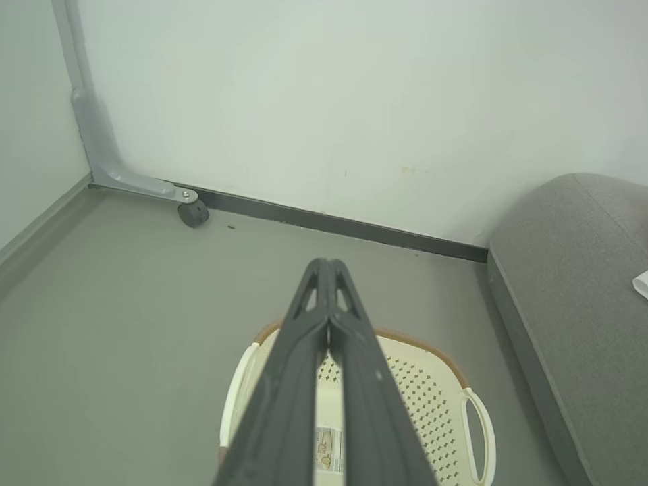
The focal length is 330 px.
[request] Depth to the surface at (110, 266), please. Use a full sentence.
[reply] The surface at (110, 266) is at a depth of 0.622 m.
[request] camera to the basket at (431, 404) distance pls
Use a full sentence.
[reply] The distance between the lens and the basket at (431, 404) is 0.481 m.
[request] I'd like the distance from the camera to the surface at (196, 285). Use a full sentence.
[reply] Relative to the camera, the surface at (196, 285) sits at a depth of 0.637 m.
[request] Which one is less deep in the scene, the surface at (522, 18) or the surface at (507, 321)? Use a full sentence.
[reply] Out of the surface at (522, 18) and the surface at (507, 321), closest to the camera is the surface at (522, 18).
[request] what is distance of the surface at (439, 57) to the camera
Use a full sentence.
[reply] From the lens, the surface at (439, 57) is about 0.574 m away.
[request] How much distance separates the camera from the surface at (526, 360)? Use a full sentence.
[reply] The surface at (526, 360) lies at roughly 0.593 m from the camera.
[request] Camera distance of the surface at (496, 355)? Use a full sentence.
[reply] The z-distance from the camera to the surface at (496, 355) is 0.674 m.
